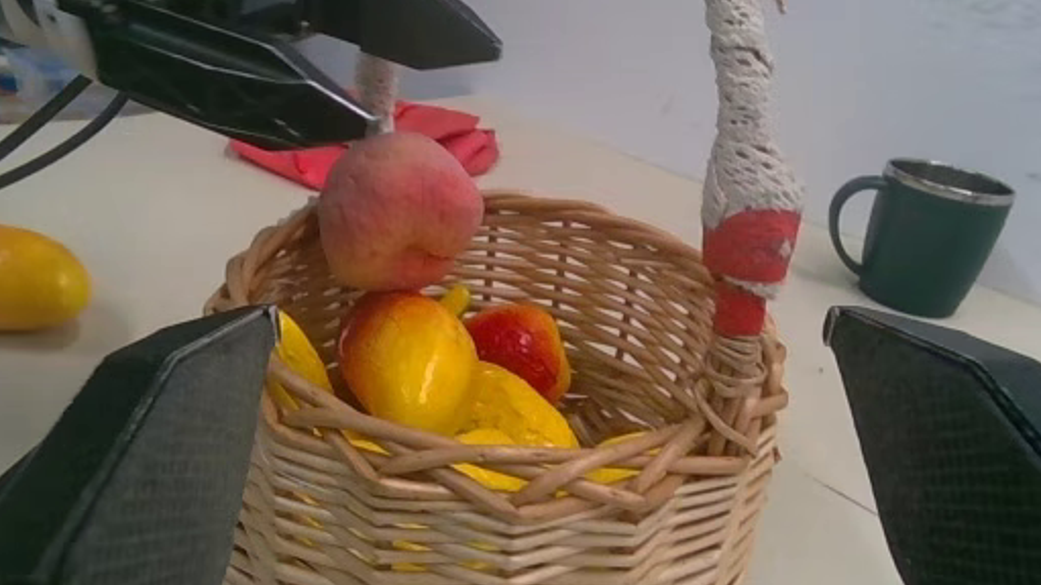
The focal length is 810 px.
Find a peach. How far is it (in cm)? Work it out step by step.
Location: (400, 210)
Endpoints: (318, 211), (481, 211)
Span in pixels = 481 - 318 = 163 px
Actual span ≈ 5.8 cm
Depth = focal length · actual span / span in pixels = 810 · 5.8 / 163 = 28.8 cm
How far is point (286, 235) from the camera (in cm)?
29.6
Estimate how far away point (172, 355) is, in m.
0.074
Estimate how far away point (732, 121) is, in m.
0.186
